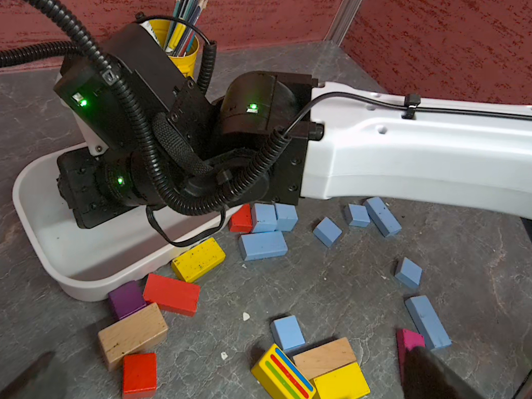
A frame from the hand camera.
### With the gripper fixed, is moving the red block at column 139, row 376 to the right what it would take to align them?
yes

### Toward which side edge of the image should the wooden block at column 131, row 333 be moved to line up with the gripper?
right

